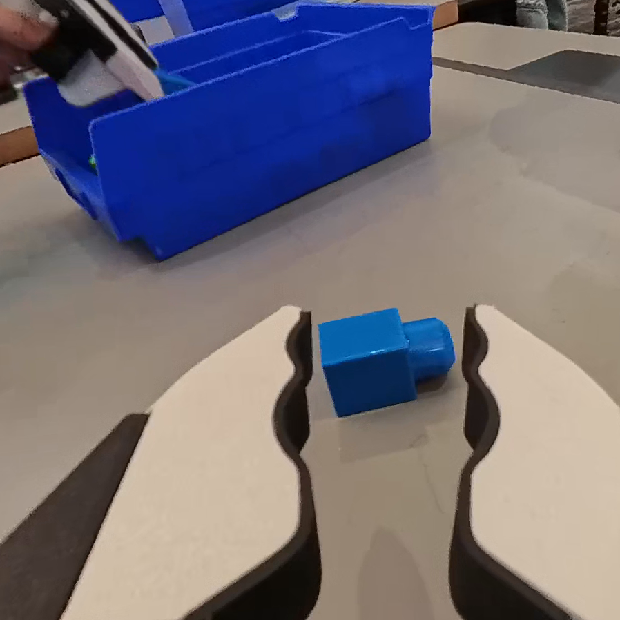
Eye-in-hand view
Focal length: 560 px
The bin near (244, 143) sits 41.6 cm from the camera.
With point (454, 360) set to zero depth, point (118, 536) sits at -16.3 cm.
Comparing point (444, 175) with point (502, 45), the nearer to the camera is point (444, 175).
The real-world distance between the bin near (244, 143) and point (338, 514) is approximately 28.9 cm.
